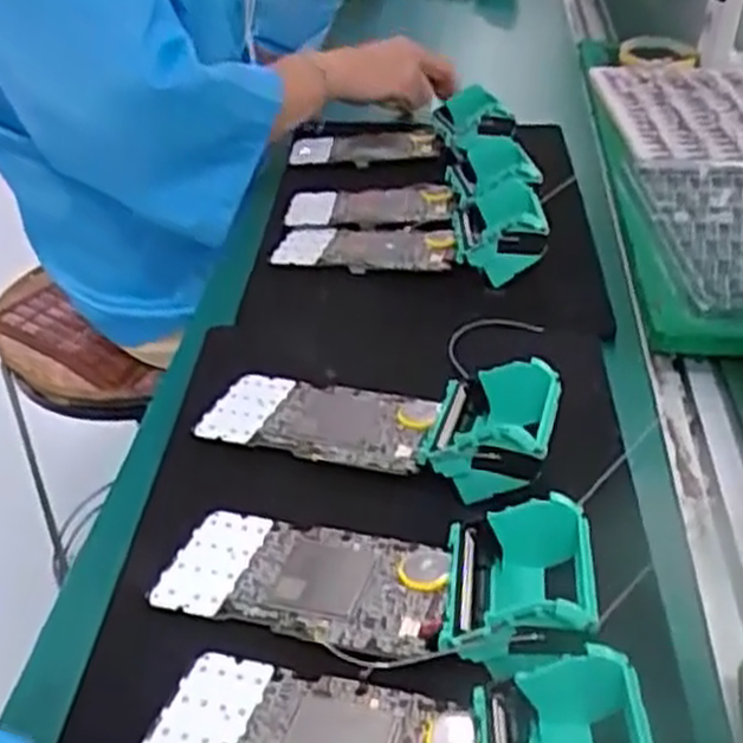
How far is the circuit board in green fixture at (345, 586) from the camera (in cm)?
38.8
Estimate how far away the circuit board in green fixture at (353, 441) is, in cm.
47.1
